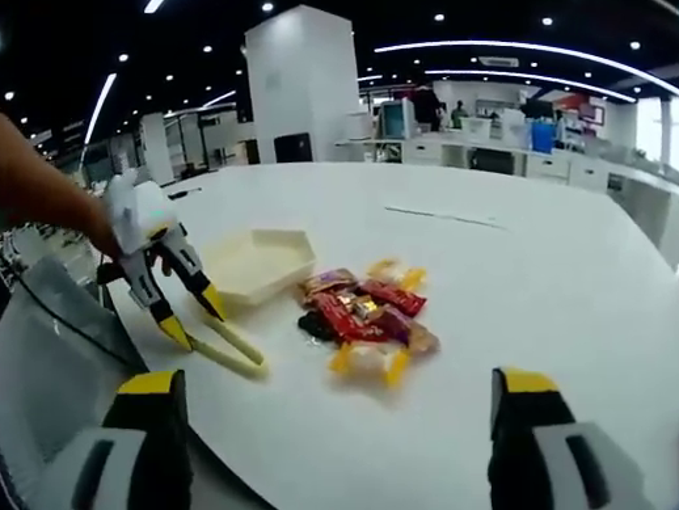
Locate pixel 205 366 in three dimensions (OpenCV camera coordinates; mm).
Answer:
(-146, 121, 257)

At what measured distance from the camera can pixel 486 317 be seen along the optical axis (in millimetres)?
284

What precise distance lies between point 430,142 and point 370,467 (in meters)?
2.533

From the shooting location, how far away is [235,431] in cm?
18.8

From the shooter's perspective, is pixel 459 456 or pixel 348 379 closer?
pixel 459 456

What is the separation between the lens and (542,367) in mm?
202

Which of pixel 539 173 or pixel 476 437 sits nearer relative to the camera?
pixel 476 437

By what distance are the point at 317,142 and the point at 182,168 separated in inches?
176.18

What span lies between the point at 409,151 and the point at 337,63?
1710 millimetres

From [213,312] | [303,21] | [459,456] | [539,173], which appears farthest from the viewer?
[303,21]

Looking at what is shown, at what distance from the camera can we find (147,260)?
25.9cm

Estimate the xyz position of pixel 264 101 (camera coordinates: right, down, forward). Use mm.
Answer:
(-964, -1961, 3049)

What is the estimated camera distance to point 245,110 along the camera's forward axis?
11.071 ft

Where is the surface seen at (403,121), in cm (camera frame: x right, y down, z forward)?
(59.0, -124.0, 230.3)

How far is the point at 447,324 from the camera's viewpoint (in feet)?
0.939

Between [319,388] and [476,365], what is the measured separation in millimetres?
152

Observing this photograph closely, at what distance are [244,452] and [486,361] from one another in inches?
9.28

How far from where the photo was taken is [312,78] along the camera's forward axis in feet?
8.717

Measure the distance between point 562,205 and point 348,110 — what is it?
3.185 metres

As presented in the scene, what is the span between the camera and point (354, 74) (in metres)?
3.193

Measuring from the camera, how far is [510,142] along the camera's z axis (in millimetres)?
1972

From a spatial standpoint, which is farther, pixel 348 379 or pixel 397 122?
pixel 397 122

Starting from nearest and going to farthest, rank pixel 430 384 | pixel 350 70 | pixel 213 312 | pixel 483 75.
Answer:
pixel 430 384
pixel 213 312
pixel 350 70
pixel 483 75
